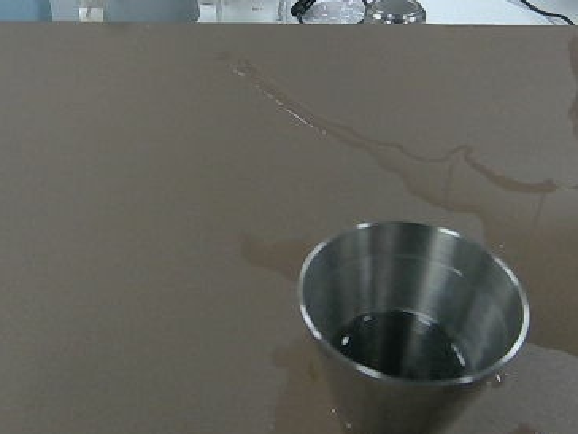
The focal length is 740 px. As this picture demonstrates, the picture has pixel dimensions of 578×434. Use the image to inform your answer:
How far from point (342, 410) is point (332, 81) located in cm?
31.6

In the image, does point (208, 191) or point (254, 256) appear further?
point (208, 191)

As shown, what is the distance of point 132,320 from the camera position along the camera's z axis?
301 millimetres

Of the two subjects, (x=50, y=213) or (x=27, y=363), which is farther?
(x=50, y=213)

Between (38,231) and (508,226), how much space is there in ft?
0.717

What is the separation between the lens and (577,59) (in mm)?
482

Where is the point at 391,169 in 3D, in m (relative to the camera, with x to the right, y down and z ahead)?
(0.053, -0.025, 0.384)

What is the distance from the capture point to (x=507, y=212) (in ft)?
1.174

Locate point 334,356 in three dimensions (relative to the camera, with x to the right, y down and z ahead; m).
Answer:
(0.009, 0.026, 0.142)

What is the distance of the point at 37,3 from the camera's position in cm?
53.7

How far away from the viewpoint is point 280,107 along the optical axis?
429 mm

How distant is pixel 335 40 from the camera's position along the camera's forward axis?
1.625 feet

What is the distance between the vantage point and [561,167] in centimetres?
38.8

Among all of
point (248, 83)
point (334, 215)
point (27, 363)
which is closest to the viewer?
point (27, 363)

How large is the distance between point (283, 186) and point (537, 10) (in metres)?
0.550

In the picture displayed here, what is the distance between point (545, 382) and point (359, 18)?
1.798 feet

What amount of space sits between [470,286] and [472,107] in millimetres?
286

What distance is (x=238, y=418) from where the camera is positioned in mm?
267

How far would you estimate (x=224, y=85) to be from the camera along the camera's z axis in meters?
0.446

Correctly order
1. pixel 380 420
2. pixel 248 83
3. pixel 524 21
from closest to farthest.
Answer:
1. pixel 380 420
2. pixel 248 83
3. pixel 524 21

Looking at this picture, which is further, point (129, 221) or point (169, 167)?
point (169, 167)

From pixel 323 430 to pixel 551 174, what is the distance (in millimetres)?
197

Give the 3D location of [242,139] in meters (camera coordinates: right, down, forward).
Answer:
(-0.026, -0.043, 0.402)
